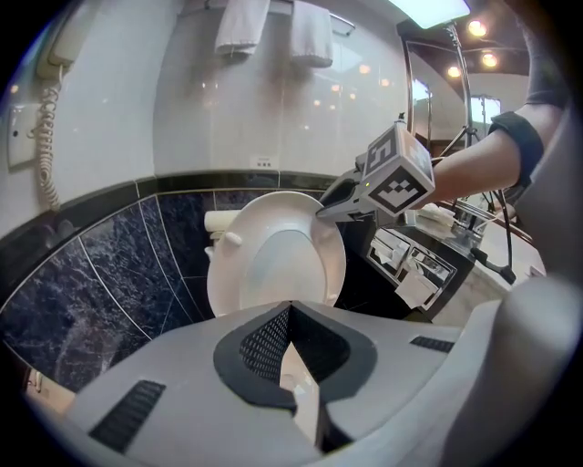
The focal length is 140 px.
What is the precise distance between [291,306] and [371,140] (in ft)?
2.422

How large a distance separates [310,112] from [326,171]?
235 mm

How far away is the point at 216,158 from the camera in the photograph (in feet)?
1.328

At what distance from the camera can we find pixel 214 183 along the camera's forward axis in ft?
1.439

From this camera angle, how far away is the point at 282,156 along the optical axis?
462 millimetres

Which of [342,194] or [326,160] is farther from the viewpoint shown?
[326,160]

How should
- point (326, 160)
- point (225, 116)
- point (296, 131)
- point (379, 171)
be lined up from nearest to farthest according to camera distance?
1. point (379, 171)
2. point (225, 116)
3. point (296, 131)
4. point (326, 160)

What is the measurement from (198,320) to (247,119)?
1017 millimetres

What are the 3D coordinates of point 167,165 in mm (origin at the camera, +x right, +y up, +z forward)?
(-425, 230, 360)

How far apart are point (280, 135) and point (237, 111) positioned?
0.168 metres

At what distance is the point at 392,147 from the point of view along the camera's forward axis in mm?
108

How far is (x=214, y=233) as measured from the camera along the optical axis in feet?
1.400

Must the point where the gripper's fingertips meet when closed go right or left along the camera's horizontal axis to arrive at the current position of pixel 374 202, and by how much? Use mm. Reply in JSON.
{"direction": "right", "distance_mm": 97}

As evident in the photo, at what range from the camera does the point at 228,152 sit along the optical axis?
1.340 feet

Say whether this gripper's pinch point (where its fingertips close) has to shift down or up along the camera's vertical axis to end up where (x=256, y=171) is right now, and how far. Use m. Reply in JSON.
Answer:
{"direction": "up", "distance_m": 0.268}

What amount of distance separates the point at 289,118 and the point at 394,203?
0.470m

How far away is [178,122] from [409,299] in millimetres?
967

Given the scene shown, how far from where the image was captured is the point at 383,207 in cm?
15.0

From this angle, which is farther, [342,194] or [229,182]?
[229,182]

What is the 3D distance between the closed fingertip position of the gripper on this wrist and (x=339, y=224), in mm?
620

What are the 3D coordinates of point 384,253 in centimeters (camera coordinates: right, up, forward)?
(35.8, -8.1, 45.1)

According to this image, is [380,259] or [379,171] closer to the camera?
[379,171]

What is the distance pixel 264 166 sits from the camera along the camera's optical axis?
46.2 centimetres

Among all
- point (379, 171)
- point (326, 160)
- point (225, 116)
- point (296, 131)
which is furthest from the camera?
point (326, 160)

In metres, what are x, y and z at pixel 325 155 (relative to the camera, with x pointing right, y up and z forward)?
(0.147, 0.303, 0.500)

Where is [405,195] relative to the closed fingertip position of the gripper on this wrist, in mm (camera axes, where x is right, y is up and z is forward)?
(122, 93, 14)

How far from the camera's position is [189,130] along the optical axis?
1.106 ft
